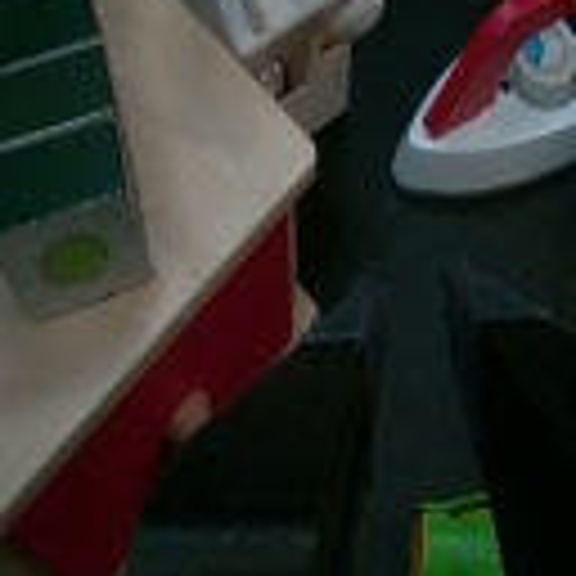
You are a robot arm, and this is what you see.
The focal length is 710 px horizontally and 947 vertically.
<question>ok so the spot at (123,173) and the spot at (402,420), which one is further away from the camera in this shot</question>
<answer>The farther one is the spot at (402,420).</answer>
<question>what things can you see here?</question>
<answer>toy iron, wooden cabinet, green box, bright green object, gripper</answer>
<question>Compute the depth of the point at pixel (465,555) in camera coordinates. In metres, please.</question>
<answer>Somewhere near 0.264m.</answer>
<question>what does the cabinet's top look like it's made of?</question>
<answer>pale wood</answer>
<question>Next, the distance between the green carton at pixel (38,110) and the point at pixel (465,555). In metres, please.</question>
<answer>Looks like 0.186m.</answer>
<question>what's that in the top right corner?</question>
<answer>it looks like a toy clothes iron.</answer>
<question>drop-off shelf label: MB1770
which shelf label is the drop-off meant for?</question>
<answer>MB1770</answer>
